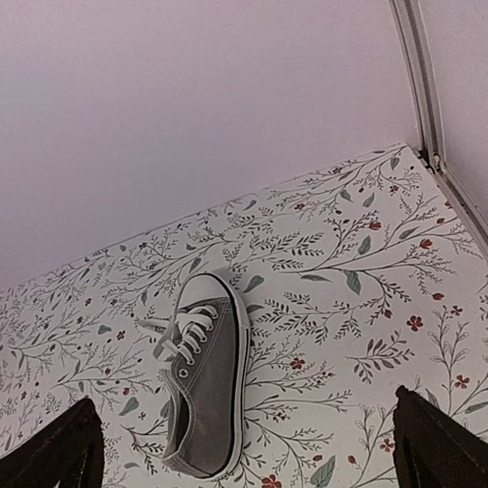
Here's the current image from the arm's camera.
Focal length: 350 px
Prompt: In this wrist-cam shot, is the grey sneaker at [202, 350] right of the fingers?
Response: No.

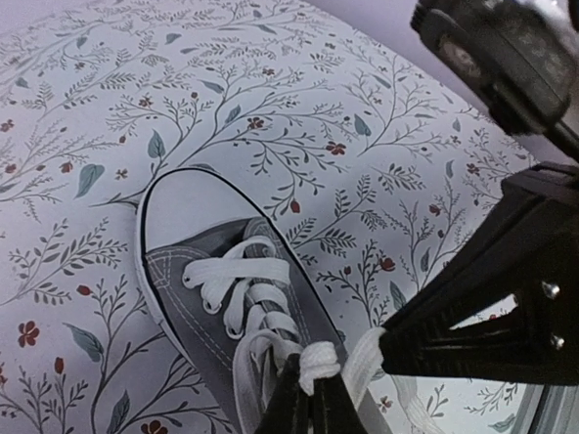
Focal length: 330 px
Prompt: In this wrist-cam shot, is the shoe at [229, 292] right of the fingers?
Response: No.

